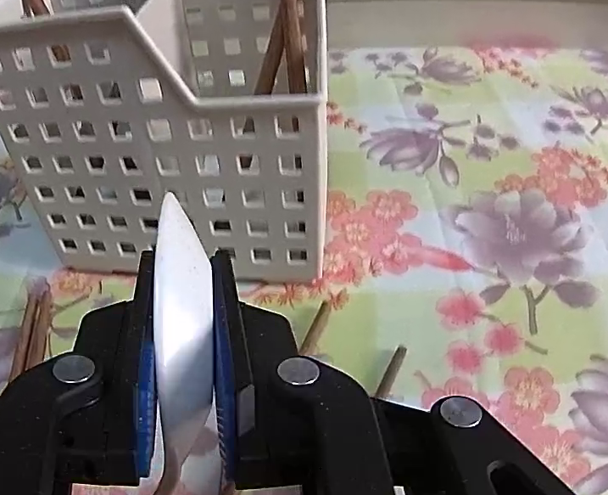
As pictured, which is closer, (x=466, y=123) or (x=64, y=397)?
(x=64, y=397)

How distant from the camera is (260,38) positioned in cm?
24.4

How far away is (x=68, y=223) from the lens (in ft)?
0.80

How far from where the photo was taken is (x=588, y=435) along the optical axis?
19.5 centimetres

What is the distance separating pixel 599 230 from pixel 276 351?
0.838ft

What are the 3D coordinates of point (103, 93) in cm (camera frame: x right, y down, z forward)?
(-7.7, -5.9, 18.5)

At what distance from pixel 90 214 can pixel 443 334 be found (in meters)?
0.18

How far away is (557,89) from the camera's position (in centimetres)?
38.3

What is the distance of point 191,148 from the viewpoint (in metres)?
0.20

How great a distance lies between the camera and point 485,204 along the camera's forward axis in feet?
0.98

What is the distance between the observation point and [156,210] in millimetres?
229

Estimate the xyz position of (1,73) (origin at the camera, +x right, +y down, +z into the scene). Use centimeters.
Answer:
(-12.2, -6.8, 17.9)

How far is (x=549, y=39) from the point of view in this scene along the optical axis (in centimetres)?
42.6

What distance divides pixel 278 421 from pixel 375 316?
172mm

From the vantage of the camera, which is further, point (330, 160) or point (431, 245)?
point (330, 160)

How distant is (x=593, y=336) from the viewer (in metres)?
0.23

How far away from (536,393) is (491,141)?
0.19 meters

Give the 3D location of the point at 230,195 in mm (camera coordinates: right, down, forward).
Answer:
(-31, -22, 219)

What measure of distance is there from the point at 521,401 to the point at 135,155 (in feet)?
0.65

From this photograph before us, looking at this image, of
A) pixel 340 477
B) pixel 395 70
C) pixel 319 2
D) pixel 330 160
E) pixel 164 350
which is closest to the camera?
pixel 340 477

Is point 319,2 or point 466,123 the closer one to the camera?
point 319,2

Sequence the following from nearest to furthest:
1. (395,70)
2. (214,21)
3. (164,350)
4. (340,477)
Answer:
(340,477)
(164,350)
(214,21)
(395,70)

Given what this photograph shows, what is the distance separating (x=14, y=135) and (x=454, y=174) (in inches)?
9.89
